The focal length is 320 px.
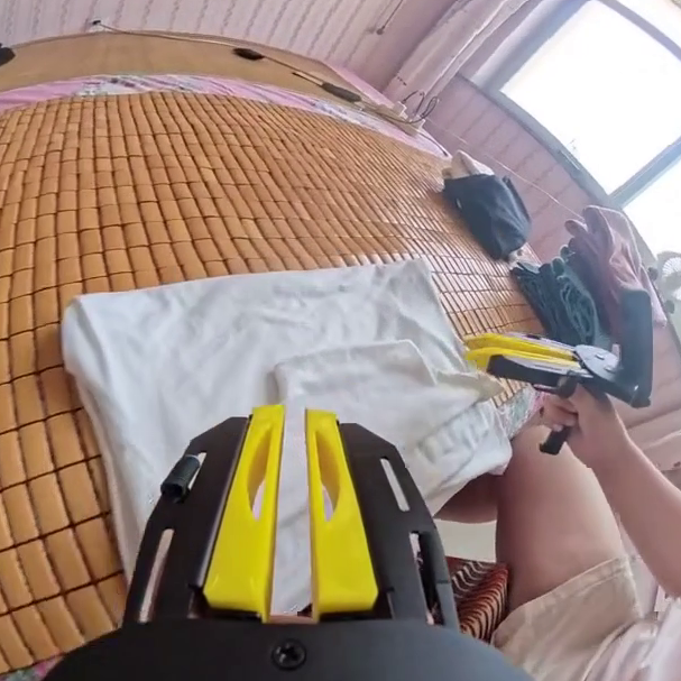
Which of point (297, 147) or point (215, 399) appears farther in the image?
point (297, 147)

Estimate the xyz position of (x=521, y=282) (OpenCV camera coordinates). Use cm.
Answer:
(49.1, -17.4, 80.0)

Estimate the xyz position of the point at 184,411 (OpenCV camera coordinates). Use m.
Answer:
(-0.122, 0.052, 0.224)

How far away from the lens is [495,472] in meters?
0.48

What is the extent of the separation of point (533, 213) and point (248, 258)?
1845 mm

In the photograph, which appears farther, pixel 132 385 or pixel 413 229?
pixel 413 229

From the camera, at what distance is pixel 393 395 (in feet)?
1.12

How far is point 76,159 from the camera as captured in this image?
31.6 cm

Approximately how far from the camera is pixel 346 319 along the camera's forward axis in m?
0.37

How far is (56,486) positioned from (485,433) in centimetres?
49.3

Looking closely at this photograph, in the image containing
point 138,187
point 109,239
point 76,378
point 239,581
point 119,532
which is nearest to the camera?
point 239,581

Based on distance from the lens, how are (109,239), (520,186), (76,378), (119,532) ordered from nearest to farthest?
(119,532) < (76,378) < (109,239) < (520,186)

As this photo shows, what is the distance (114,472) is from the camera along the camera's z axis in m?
0.17

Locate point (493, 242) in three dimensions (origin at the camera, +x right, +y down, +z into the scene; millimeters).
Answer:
(404, -270, 791)

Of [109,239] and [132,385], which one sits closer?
[132,385]

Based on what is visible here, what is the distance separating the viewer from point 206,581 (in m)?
0.05

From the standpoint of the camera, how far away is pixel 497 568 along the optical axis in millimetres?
336

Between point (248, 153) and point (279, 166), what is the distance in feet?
0.20

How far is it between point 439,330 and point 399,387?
0.15 meters

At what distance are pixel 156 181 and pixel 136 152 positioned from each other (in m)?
0.09

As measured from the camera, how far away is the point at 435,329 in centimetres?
45.9

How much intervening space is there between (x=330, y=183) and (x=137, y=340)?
18.44 inches

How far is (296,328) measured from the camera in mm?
326
